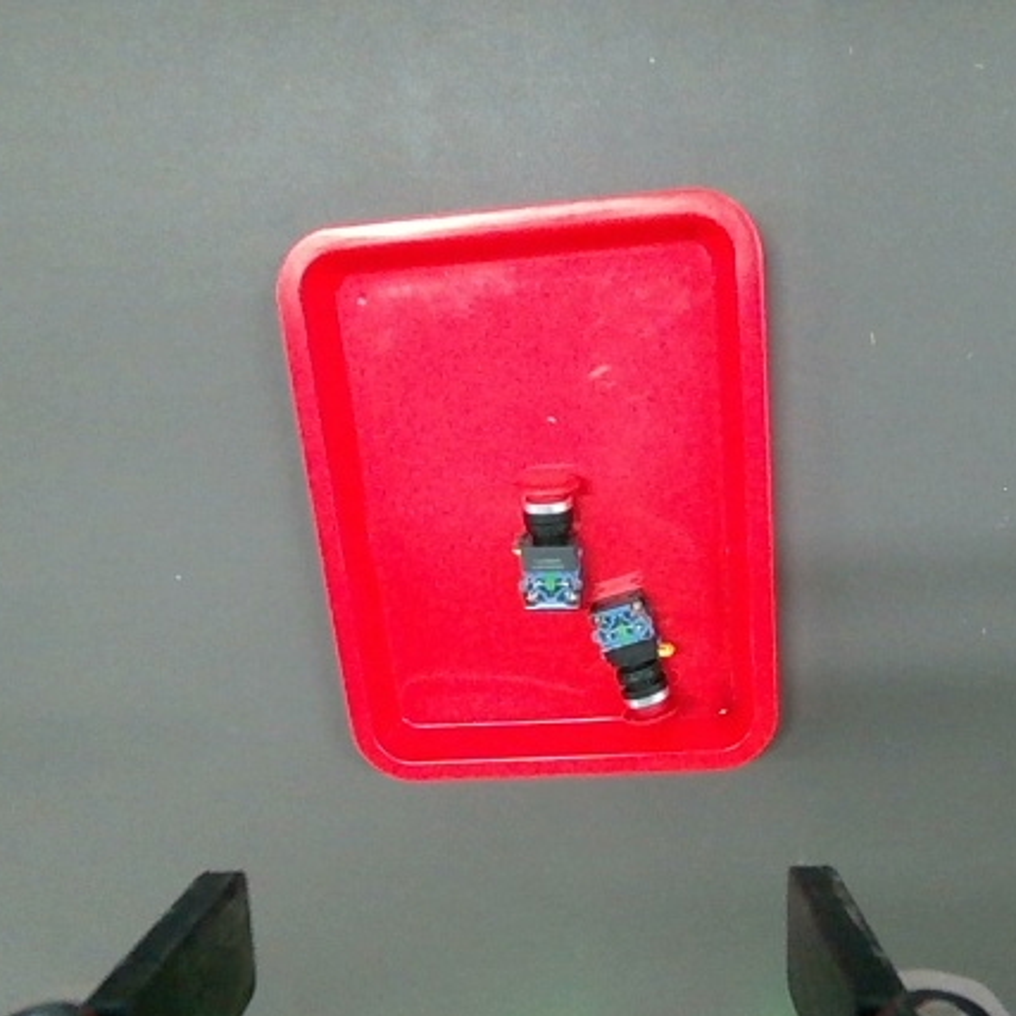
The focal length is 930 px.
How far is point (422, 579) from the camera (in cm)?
57.9
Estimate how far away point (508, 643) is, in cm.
58.6
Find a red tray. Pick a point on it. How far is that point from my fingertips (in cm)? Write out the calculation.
Where the fingertips would meet: pixel (523, 930), depth ≈ 16.4 cm
Red tray: pixel (469, 350), depth ≈ 53.5 cm
Forward = object depth - fingertip depth = 53.5 - 16.4 = 37.1 cm
Right of the fingertips ≈ -5.4 cm
Down from the fingertips ≈ -19.6 cm
Straight-line distance = sqrt(forward^2 + right^2 + down^2) = sqrt(37.1^2 + (-5.4)^2 + (-19.6)^2) = 42.3 cm
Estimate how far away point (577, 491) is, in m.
0.548
